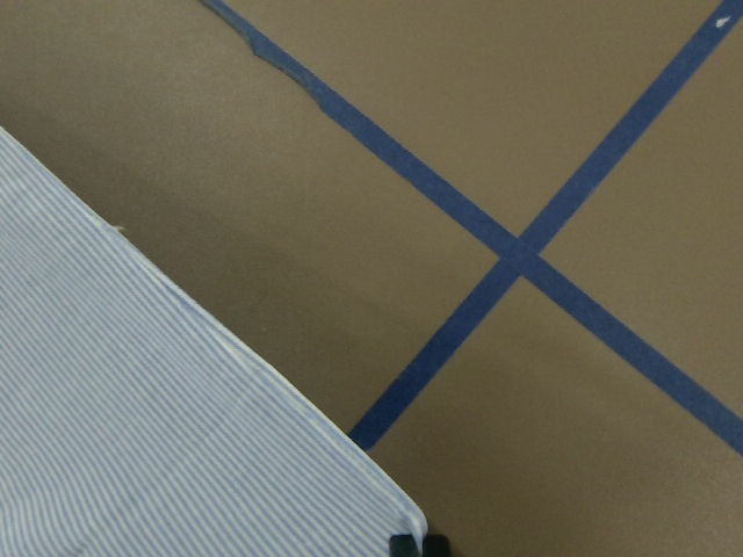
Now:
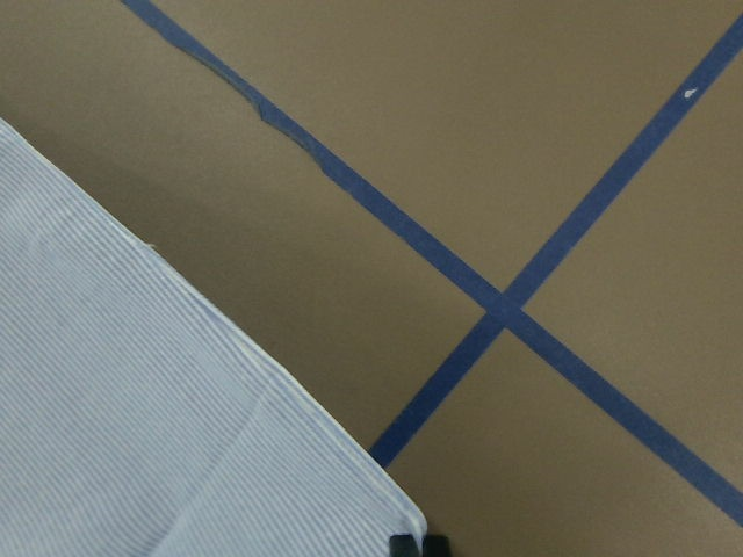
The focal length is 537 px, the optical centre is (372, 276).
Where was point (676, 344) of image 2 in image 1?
[710, 291]
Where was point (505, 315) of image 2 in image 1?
[521, 261]
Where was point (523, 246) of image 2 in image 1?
[540, 187]
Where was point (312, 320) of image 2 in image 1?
[308, 269]
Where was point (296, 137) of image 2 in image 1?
[291, 72]
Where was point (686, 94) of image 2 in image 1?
[718, 23]
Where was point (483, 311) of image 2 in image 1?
[496, 258]
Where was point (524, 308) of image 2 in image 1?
[541, 253]
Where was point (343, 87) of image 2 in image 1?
[342, 18]
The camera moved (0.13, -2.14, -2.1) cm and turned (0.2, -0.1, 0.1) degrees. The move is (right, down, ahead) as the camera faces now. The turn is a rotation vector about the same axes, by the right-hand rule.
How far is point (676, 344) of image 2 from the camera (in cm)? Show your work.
In image 1: (710, 291)
Lens distortion: small
Without the rotation = (710, 291) rotated by (-0.2, 0.1, -0.1) degrees = (711, 292)
Disparity in y = 292 - 344 = -52 px
Pixels from centre = 292 - 276 = 16 px
Depth = (focal length * move down - pixels from centre * move ahead) / disparity = (537 * (-2.14) - 16 * (-2.1)) / (-52) = (-1149.18 - (-33.6)) / (-52) = -1115.58 / (-52) = 21.5 cm
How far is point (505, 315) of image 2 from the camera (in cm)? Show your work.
In image 1: (521, 261)
Lens distortion: small
Without the rotation = (521, 261) rotated by (-0.2, 0.1, -0.1) degrees = (522, 263)
Disparity in y = 263 - 315 = -52 px
Pixels from centre = 263 - 276 = -13 px
Depth = (focal length * move down - pixels from centre * move ahead) / disparity = (537 * (-2.14) - (-13) * (-2.1)) / (-52) = (-1149.18 - 27.3) / (-52) = -1176.48 / (-52) = 22.6 cm
